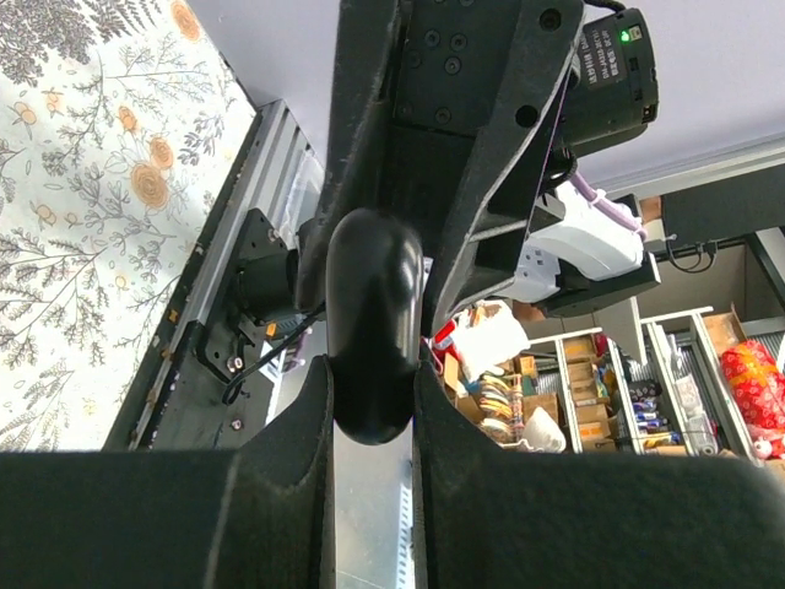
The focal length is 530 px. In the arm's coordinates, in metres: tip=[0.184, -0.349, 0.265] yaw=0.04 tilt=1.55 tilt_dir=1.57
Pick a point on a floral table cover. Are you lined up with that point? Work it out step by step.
Floral table cover: at (59, 111)
Going straight down, the gripper lands: left of the picture
Error right in the picture ≈ -0.020 m (as if seen from straight overhead; perspective puts the point's pixel right of the landing spot)
Error up in the picture ≈ 0.257 m
Picture right, in the arm's axes = (cos(yaw), sin(yaw)) = (cos(0.04), sin(0.04)) = (0.999, 0.040)
Picture up, in the arm's axes = (-sin(yaw), cos(yaw)) = (-0.040, 0.999)
Move = error right * picture right + error up * picture up = -0.020 * (0.999, 0.040) + 0.257 * (-0.040, 0.999) = (-0.030, 0.256) m
New position = tip + move = (0.184, -0.349) + (-0.030, 0.256) = (0.154, -0.093) m
Length of the move = sqrt((-0.030)^2 + 0.256^2) = 0.258 m
Lined up (within 0.02 m)? 0.258 >= 0.02, so no
